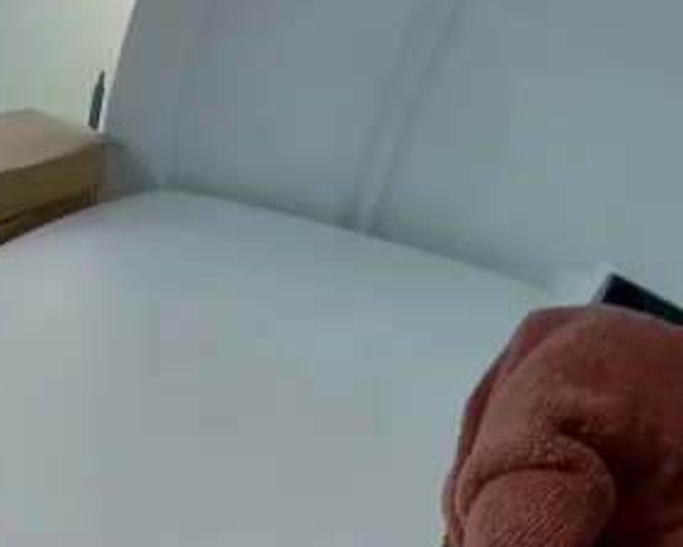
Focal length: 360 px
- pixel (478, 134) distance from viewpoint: 0.53 meters
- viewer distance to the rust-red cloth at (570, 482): 0.06 meters
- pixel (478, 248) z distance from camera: 0.59 meters
